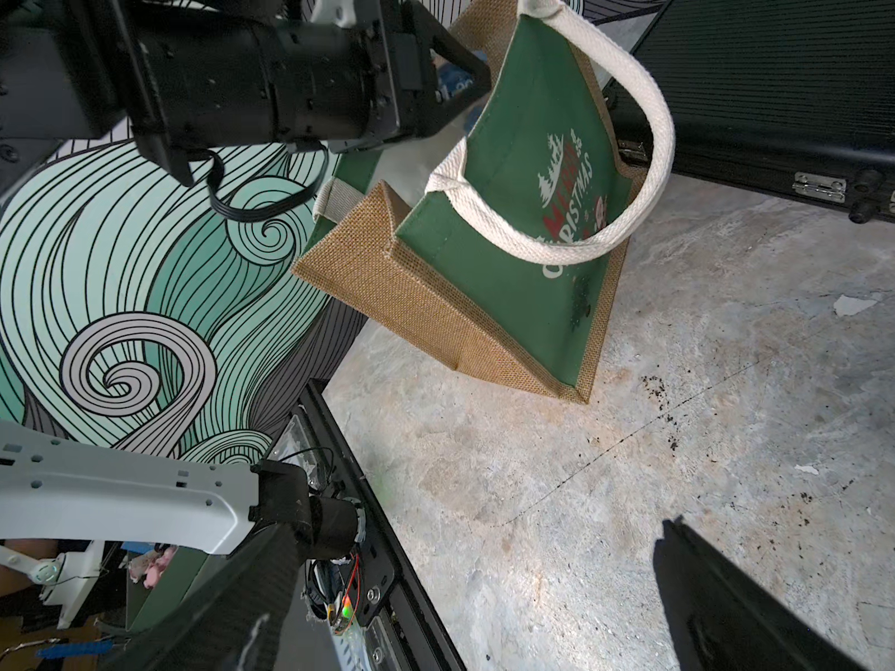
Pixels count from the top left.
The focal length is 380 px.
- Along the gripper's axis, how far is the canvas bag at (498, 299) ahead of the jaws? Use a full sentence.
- For the fingertips to be even with the canvas bag at (498, 299), the arm must advance 19.1 cm.
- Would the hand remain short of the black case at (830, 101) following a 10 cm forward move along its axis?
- yes
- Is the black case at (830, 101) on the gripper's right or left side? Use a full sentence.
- The black case at (830, 101) lies to the gripper's right.
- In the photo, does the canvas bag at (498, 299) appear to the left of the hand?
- no
